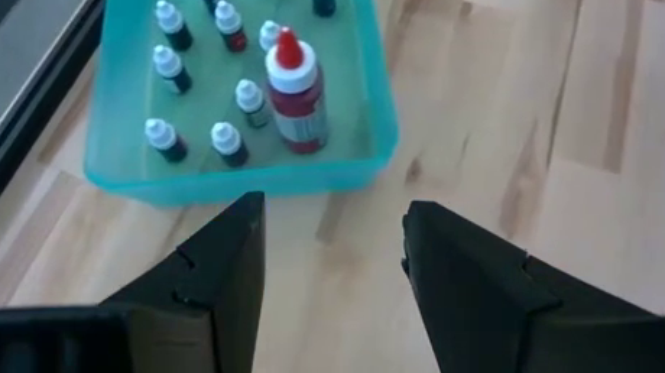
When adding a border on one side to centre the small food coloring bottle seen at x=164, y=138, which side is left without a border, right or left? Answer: right
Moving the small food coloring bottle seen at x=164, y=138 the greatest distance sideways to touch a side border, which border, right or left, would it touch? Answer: right
